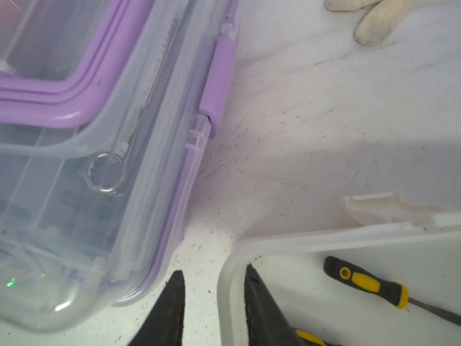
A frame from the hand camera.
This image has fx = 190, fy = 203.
Vertical TCP aim correction toward the yellow-and-black screwdriver located at <367, 287> (wrist cam): down
fingers to the yellow-and-black screwdriver located at <367, 287> forward along the approach axis (cm): 3.6
lateral correction for the yellow-and-black screwdriver located at <367, 287>: right
